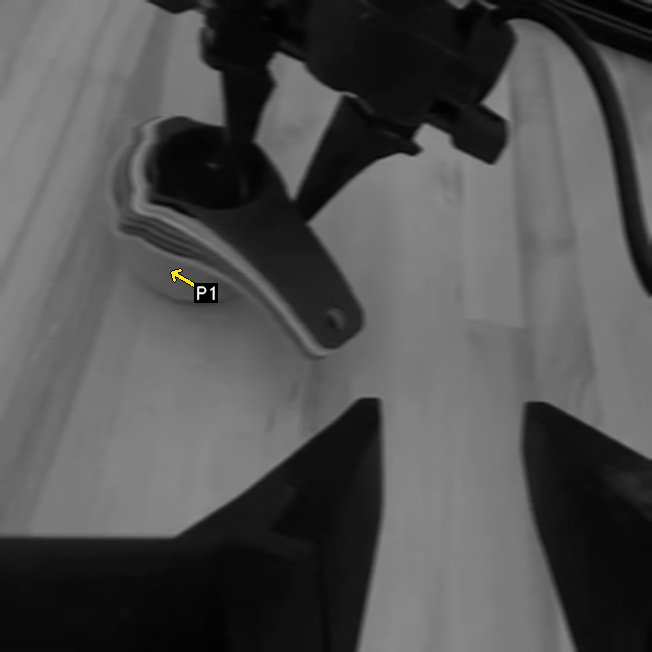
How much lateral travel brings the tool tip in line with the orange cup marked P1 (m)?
left by 0.131
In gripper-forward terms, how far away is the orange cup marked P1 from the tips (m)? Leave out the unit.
0.189
